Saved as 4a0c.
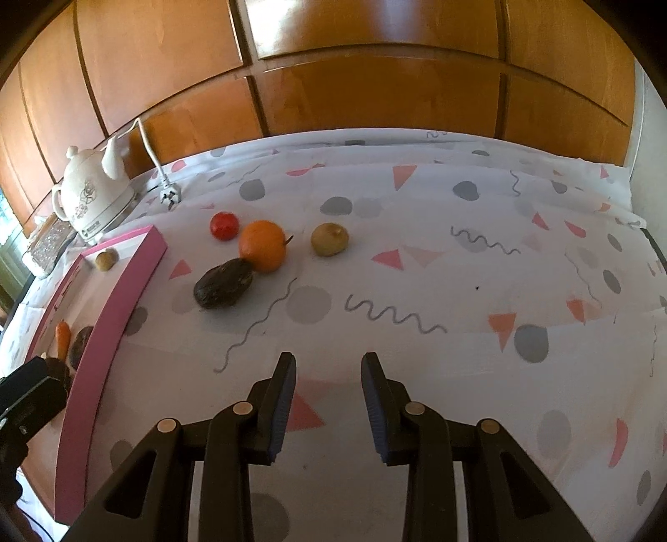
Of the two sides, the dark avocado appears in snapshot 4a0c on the left.
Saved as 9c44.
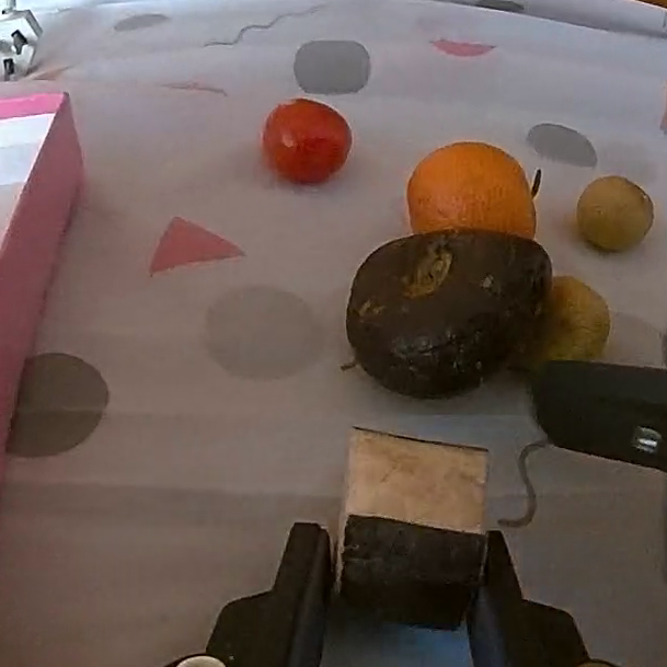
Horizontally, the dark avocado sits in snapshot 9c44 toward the right.
